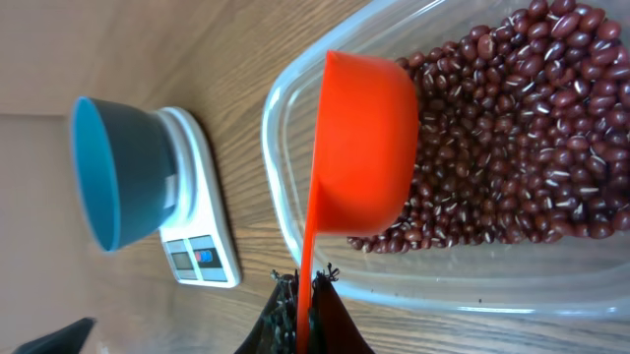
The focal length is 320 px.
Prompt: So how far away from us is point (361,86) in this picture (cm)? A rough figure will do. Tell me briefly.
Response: Close to 10 cm.

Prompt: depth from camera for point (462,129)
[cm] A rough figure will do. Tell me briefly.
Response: About 15 cm from the camera.

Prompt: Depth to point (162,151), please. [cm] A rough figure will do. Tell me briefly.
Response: 32 cm or so.

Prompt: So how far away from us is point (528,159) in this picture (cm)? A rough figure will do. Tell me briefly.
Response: About 13 cm.

